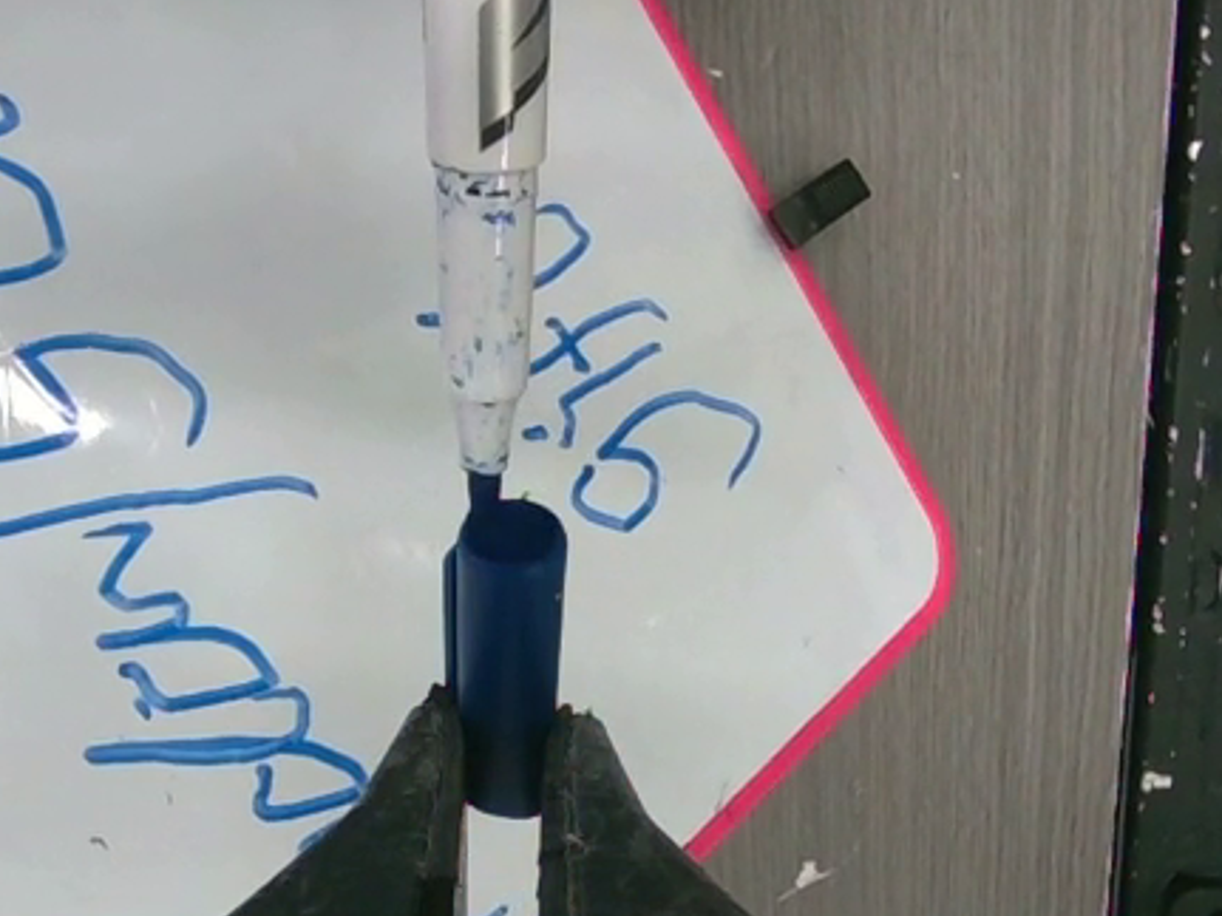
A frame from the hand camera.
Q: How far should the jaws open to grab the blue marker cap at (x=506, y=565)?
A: 1.2 cm
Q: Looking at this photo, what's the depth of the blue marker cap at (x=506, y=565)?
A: 11.9 cm
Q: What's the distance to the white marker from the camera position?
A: 9.4 cm
